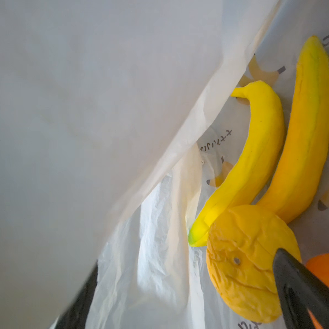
1. In this image, how far are the gripper's fingertips from the lumpy yellow fruit near [242, 265]?
The lumpy yellow fruit near [242, 265] is 1.6 inches away.
